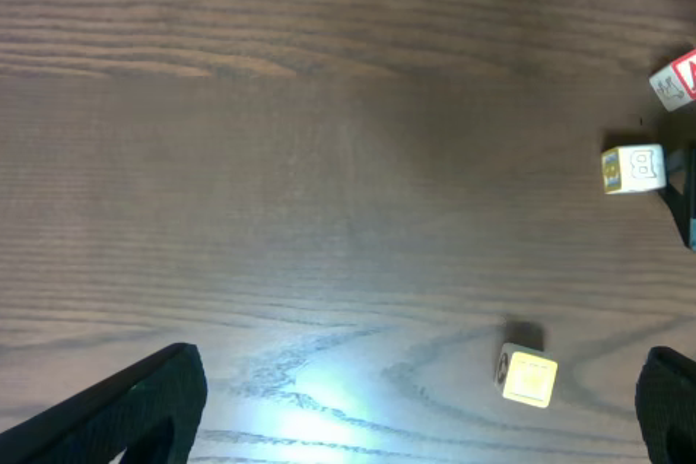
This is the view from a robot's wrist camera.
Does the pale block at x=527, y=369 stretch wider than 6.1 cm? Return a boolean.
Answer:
false
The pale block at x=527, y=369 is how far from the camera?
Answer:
about 303 mm
